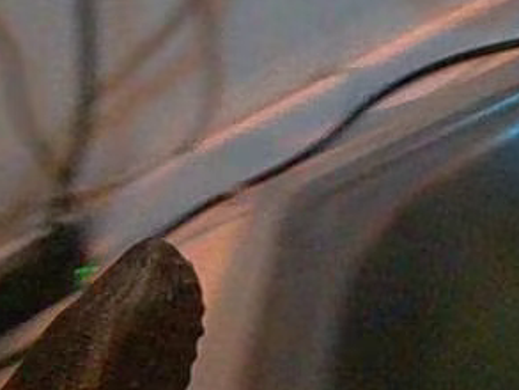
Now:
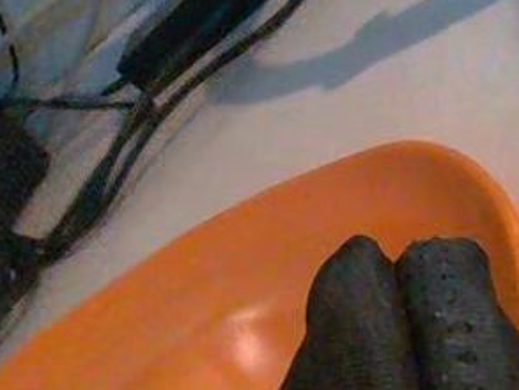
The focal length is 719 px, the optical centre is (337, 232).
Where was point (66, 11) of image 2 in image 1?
out of view
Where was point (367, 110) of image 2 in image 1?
out of view
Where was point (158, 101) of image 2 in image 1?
out of view
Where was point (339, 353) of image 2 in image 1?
on the gripper
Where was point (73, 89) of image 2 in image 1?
out of view
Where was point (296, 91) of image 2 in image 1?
out of view
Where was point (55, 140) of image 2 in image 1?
out of view
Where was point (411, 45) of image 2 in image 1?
out of view
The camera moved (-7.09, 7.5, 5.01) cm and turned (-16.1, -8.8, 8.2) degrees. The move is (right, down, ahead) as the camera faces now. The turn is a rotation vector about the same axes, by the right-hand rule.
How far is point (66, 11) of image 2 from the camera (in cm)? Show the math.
Match in image 1: out of view, so can't triangulate
Depth ≈ 47.8 cm
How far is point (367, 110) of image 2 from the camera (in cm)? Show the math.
Match in image 1: out of view, so can't triangulate
Depth ≈ 25.0 cm
